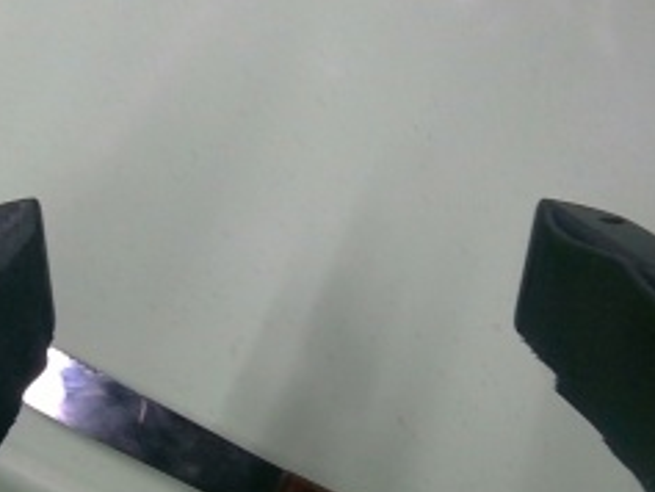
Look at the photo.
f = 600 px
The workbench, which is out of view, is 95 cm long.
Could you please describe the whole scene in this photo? Two dark gripper fingers reach in from the left and right edges over a plain, pale grey-green surface with soft shadows. At the lower left, a shiny, flat metallic strip lies at an angle, with a reddish-brown part at its lower end.
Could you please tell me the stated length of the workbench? 95 cm
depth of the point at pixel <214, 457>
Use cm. approximately 14.9 centimeters
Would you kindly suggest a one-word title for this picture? Gripper
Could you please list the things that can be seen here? Two dark gripper fingers, a shiny metallic strip, a pale surface
